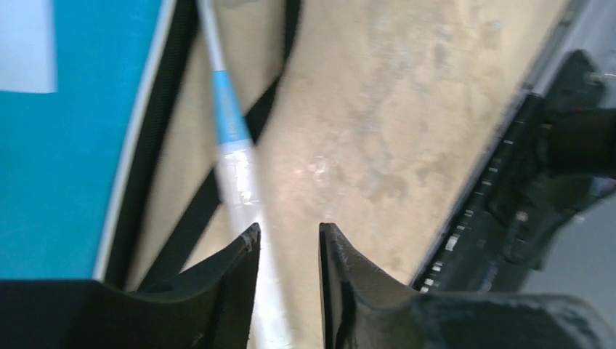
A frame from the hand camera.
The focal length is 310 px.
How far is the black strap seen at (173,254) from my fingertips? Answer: Estimated at 4.0 inches.
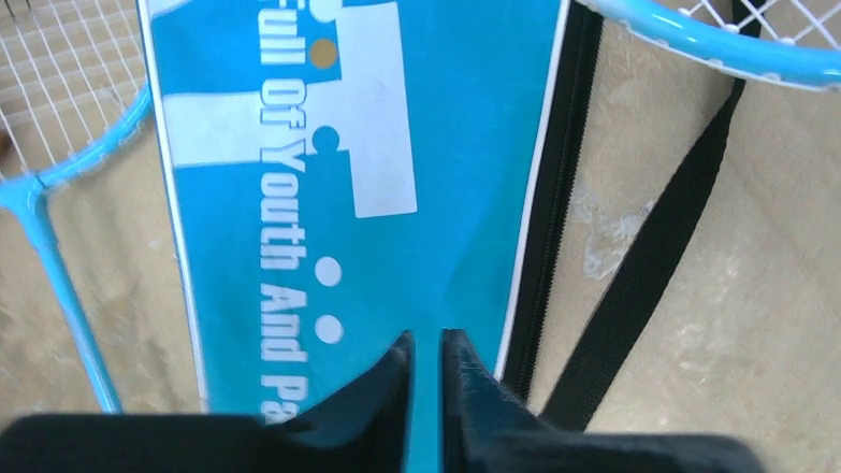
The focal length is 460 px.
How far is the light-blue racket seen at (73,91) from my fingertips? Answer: Estimated at 8.4 inches.
